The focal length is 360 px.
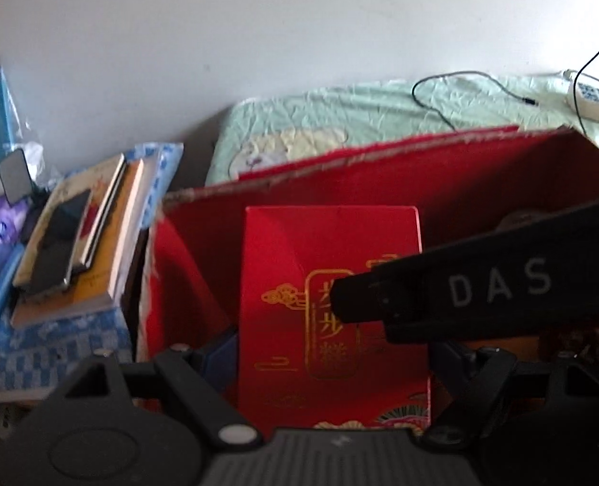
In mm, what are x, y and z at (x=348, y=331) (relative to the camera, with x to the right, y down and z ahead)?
(18, 33, 128)

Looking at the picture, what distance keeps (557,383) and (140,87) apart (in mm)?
646

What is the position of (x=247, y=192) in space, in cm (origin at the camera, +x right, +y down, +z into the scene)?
(-2.9, -2.8, 19.6)

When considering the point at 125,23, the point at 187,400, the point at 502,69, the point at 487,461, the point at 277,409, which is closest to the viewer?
the point at 487,461

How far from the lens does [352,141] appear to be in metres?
0.43

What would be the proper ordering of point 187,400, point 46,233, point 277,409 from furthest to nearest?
point 46,233
point 277,409
point 187,400

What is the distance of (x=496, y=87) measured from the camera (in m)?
0.49

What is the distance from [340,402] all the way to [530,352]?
143 mm

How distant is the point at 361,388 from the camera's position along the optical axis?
4.70 inches

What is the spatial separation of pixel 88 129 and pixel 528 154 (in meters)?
0.68

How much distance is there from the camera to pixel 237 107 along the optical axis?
1.811 feet

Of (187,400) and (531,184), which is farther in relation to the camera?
(531,184)

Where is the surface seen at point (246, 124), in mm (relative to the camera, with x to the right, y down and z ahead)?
(-81, -174, 504)

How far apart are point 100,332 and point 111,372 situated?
0.901 feet

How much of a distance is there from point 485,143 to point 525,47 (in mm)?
503

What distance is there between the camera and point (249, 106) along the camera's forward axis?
1.793ft

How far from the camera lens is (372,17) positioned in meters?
0.47

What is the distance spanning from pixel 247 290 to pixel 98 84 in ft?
1.90

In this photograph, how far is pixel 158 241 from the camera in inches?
6.92

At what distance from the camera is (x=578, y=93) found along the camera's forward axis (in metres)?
0.41

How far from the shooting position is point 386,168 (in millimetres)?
200

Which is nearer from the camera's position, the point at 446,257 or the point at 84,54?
the point at 446,257

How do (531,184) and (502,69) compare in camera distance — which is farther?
(502,69)
